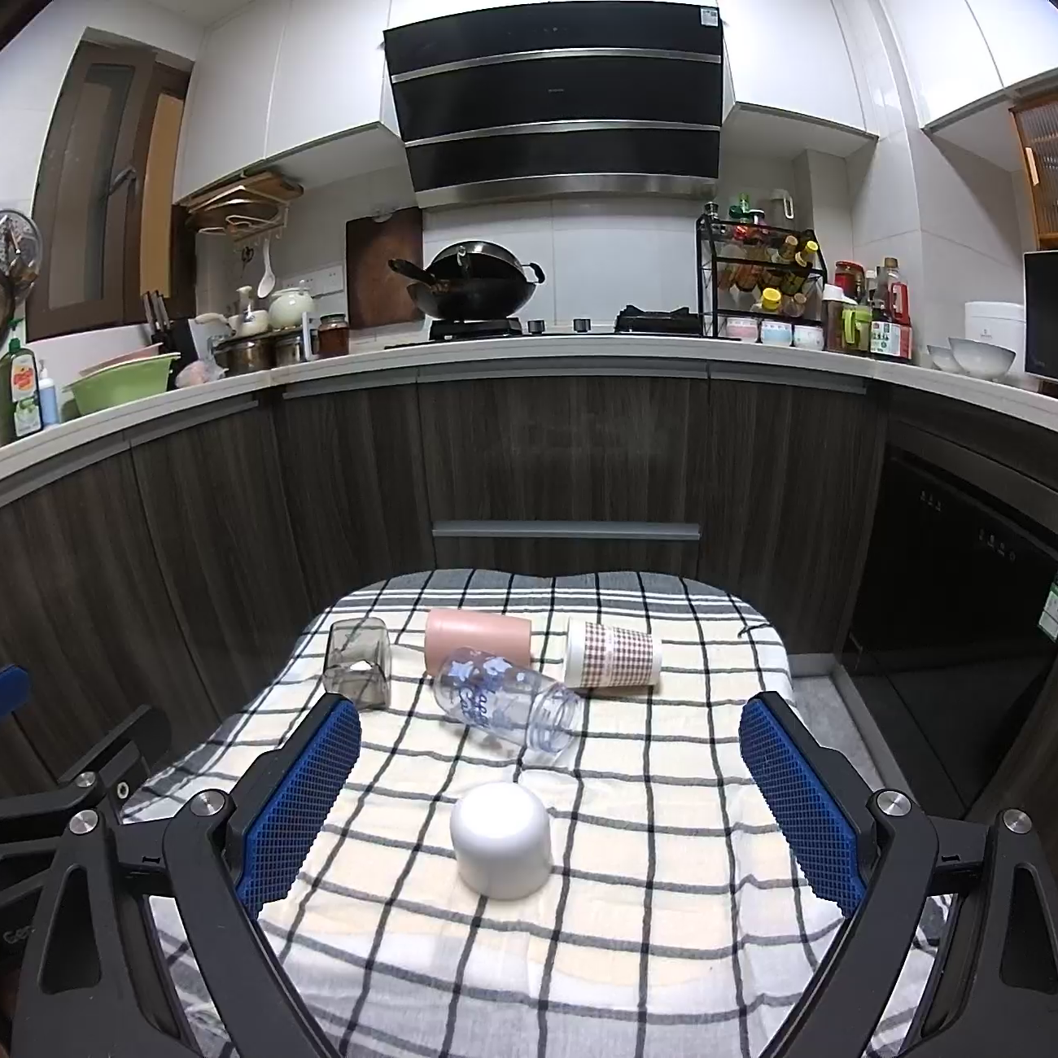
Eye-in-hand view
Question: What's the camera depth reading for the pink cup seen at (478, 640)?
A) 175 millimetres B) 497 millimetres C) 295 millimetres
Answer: B)

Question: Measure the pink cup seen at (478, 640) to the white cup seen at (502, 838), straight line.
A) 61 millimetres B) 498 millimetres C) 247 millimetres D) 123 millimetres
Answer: C)

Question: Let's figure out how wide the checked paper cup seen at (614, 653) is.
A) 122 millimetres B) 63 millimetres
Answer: B)

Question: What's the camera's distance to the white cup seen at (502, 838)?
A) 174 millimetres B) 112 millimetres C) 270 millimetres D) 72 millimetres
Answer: C)

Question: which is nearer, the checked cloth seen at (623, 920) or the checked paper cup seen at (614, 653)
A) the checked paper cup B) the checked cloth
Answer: B)

